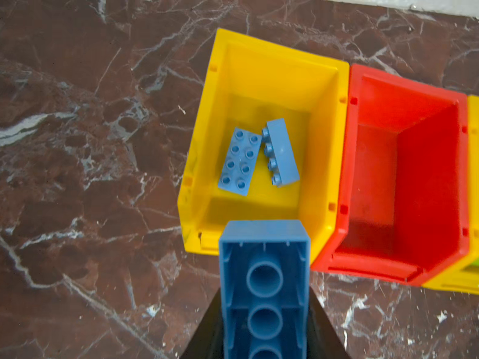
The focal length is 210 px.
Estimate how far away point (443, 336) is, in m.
0.244
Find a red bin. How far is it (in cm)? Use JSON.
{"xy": [399, 236], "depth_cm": 23.9}
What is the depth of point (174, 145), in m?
0.233
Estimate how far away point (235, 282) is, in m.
0.077
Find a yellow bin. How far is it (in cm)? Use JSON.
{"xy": [267, 81], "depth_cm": 21.4}
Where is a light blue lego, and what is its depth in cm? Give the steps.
Location: (263, 249)
Edges: (221, 292), (308, 292)
Size in pixels = 308 − 221 = 87 px
Physical size ≈ 3.0 cm
Depth = focal length × physical size / size in pixels = 210 × 3.0 / 87 = 7.2 cm
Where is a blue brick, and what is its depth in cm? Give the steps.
Location: (237, 169)
Edges: (231, 192), (248, 131)
Size in pixels = √((248 − 231)² + (192 − 131)²) = 63 px
Physical size ≈ 6.3 cm
Depth = focal length × physical size / size in pixels = 210 × 6.3 / 63 = 21.0 cm
